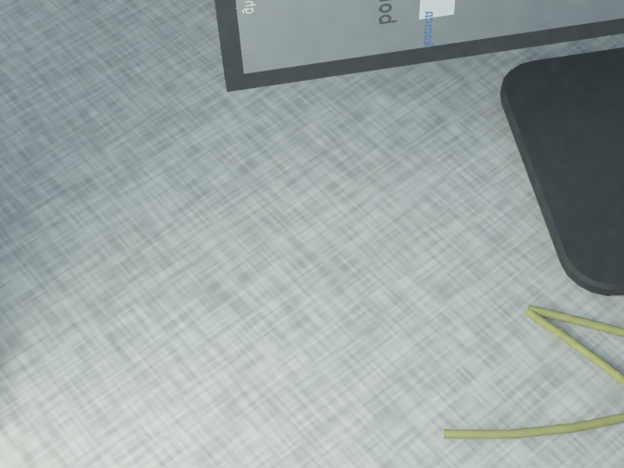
What distance separates the point at (x=535, y=418) from the camera (cm)? Use a full sentence. The point at (x=535, y=418) is at a depth of 57cm.
What distance separates the point at (x=104, y=384) from the camera (cm)? Use a full sentence. The point at (x=104, y=384) is at a depth of 59cm.
What distance separates the point at (x=269, y=95) from the camera (cm)? Use a full sentence. The point at (x=269, y=95) is at a depth of 71cm.
